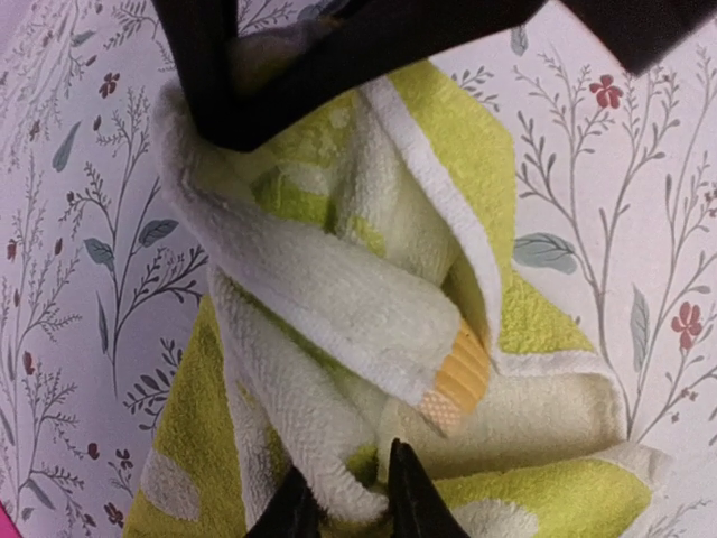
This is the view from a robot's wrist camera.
Given the spot at (266, 240) and the spot at (491, 452), the farther one from the lens is the spot at (491, 452).
A straight line from the spot at (626, 407) to the spot at (266, 240) would be 12.6 centimetres long.
The depth of the spot at (583, 390) exceeds that of the spot at (253, 80) by 2.9 centimetres.
